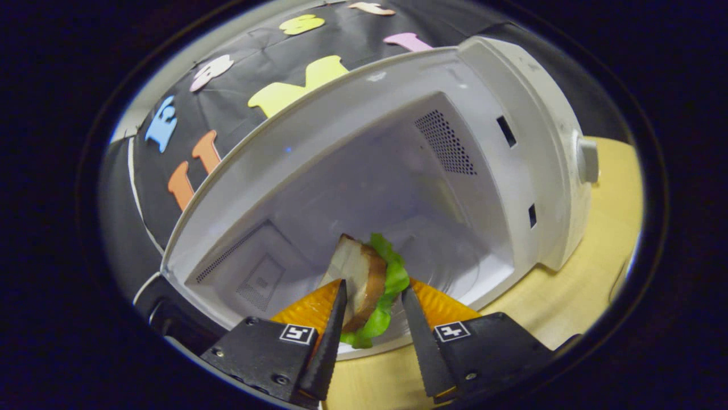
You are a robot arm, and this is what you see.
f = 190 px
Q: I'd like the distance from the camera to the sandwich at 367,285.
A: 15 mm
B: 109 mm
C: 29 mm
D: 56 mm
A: B
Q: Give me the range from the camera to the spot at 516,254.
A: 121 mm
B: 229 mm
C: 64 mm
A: A
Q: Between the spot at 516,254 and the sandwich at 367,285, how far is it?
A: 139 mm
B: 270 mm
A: A
